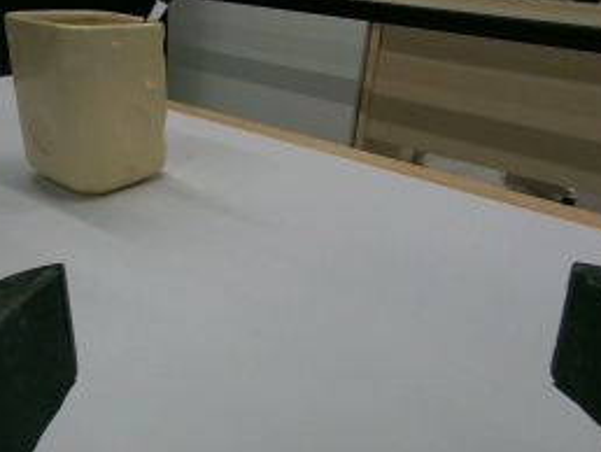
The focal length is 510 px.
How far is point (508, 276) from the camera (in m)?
0.30
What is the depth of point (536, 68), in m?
1.24
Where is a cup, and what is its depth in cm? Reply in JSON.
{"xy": [87, 54], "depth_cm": 30.0}
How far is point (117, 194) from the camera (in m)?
0.36
